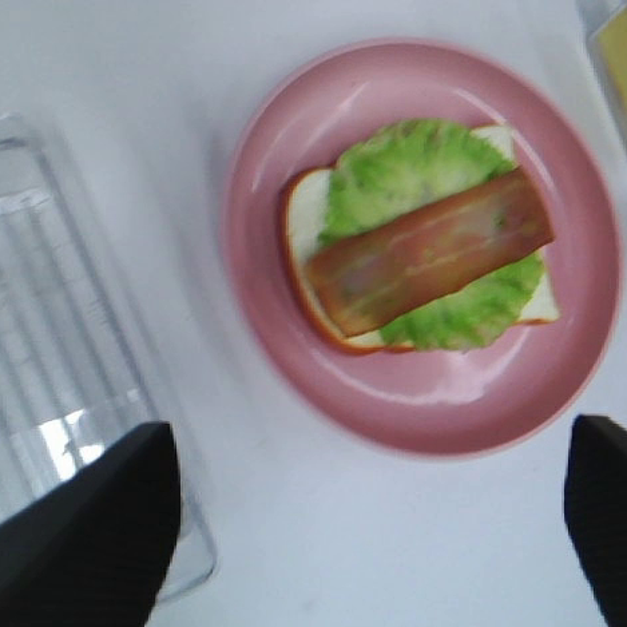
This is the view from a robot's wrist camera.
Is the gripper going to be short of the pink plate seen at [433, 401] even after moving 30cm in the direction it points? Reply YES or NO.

NO

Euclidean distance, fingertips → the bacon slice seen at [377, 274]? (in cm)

18.4cm

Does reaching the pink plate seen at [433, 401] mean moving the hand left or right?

right

